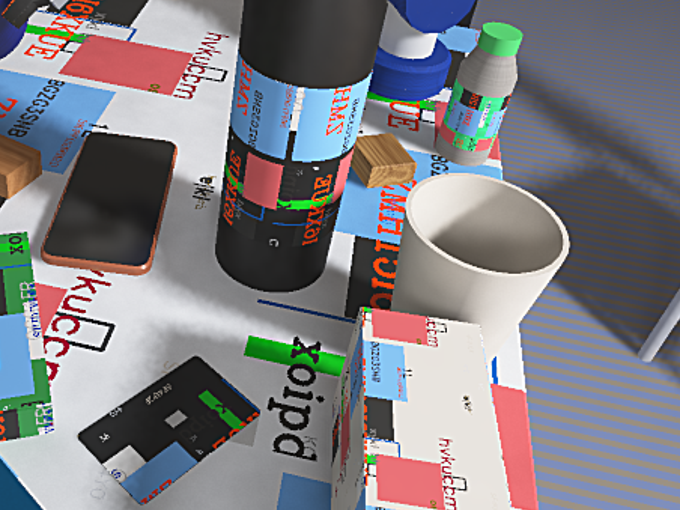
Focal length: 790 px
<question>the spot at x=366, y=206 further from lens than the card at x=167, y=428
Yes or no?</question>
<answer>yes</answer>
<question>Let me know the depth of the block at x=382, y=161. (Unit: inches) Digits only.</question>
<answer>24.0</answer>
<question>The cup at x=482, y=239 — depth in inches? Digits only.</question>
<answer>19.0</answer>
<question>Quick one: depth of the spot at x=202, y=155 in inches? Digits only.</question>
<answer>23.9</answer>
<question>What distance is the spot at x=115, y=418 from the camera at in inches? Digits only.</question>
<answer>16.3</answer>
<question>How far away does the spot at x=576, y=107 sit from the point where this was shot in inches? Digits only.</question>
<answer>99.3</answer>
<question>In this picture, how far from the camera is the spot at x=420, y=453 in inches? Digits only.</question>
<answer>13.6</answer>
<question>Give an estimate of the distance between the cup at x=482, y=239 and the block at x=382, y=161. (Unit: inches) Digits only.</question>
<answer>5.9</answer>
